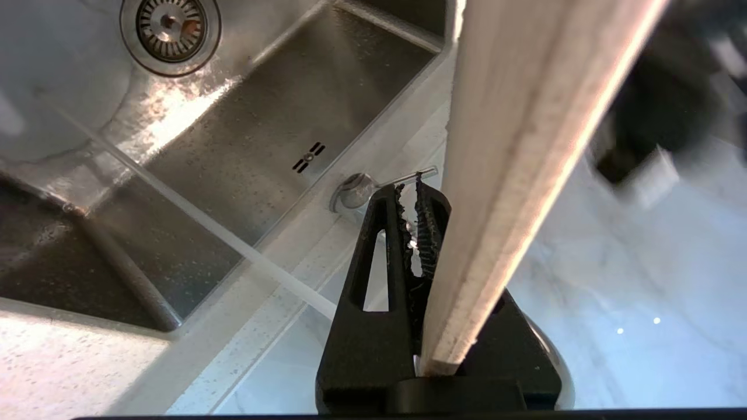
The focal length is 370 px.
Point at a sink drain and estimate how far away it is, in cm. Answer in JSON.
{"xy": [170, 27], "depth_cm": 41.6}
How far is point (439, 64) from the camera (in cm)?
53.8
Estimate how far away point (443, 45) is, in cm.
54.3
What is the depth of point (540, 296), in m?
0.51
